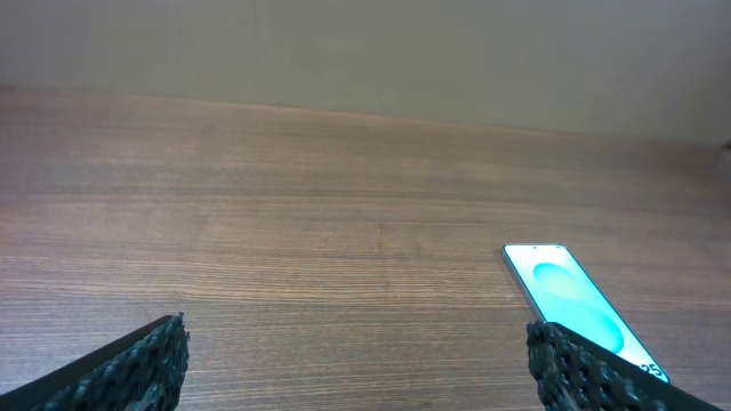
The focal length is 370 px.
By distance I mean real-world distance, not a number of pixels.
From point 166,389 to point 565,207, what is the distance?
1.529ft

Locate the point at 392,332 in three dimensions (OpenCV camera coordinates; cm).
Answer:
(1.9, 9.3, 27.3)

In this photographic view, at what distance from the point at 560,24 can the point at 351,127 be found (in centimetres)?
34.9

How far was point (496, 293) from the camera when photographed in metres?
0.318

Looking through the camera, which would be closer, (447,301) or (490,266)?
(447,301)

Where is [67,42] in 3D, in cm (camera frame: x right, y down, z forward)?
(-41.0, -22.6, 50.4)

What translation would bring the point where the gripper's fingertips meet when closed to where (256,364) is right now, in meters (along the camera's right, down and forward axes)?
(-0.070, 0.069, 0.144)

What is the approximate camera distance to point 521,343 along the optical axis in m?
0.280

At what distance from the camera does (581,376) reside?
0.080m

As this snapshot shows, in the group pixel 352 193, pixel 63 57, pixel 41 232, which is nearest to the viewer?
pixel 41 232

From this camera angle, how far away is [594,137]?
0.653 metres

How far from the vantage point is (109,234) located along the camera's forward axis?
31.4 cm

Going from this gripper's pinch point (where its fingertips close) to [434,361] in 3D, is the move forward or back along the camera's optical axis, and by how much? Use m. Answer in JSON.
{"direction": "forward", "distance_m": 0.163}

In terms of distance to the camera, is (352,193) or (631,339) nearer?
(631,339)

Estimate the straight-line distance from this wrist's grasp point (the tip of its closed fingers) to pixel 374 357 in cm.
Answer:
17.4

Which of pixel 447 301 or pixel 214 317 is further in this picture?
pixel 447 301

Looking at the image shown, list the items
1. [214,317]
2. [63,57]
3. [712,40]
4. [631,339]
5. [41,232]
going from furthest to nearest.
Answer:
[712,40] > [63,57] > [41,232] > [631,339] > [214,317]

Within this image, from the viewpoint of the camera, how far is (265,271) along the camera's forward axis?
30.5 cm

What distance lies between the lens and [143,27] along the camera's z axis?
0.502 metres

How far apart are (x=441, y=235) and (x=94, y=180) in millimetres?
356

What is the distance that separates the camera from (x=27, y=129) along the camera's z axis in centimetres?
43.5

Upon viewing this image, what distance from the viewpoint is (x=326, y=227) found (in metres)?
0.360

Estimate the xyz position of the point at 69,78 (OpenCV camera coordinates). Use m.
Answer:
(-0.431, -0.186, 0.531)

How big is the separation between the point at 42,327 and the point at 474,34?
588 mm

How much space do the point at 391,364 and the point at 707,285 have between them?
34.3 cm

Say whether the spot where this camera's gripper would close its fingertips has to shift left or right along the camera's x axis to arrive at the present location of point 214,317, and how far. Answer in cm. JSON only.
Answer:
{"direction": "left", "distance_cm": 10.7}

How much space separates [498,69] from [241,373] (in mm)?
555
